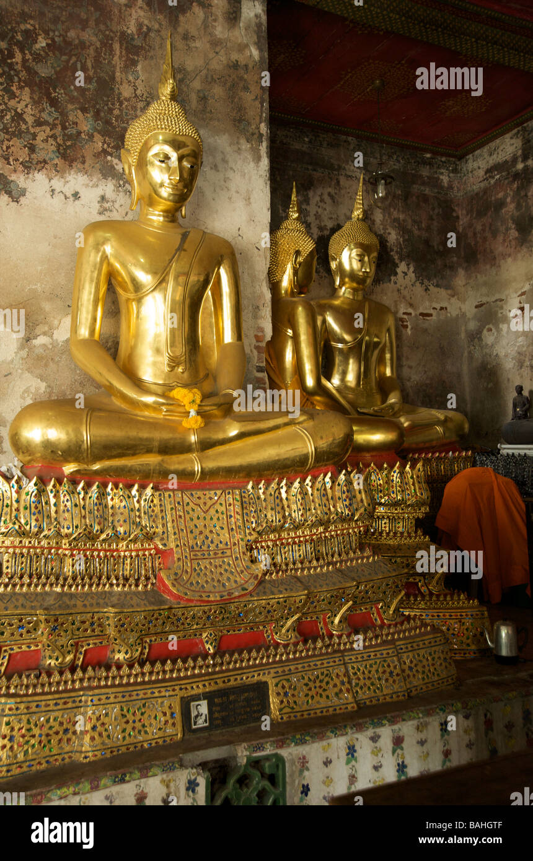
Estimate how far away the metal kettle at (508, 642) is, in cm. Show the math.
Edges: (483, 633), (528, 633)
Actual span ≈ 19.9 cm
Apparent span = 528 − 483 = 45 px
Focal length ≈ 630 px
Distance from the camera = focal length × actual span ÷ apparent span = 630 × 19.9 ÷ 45 = 278.6 cm
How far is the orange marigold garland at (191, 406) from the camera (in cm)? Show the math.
Edges: (179, 387), (198, 428)
Actual span ≈ 19.8 cm
Apparent span = √((198 − 179)² + (428 − 387)²) = 45 px
Distance from the camera = focal length × actual span ÷ apparent span = 630 × 19.8 ÷ 45 = 277.2 cm
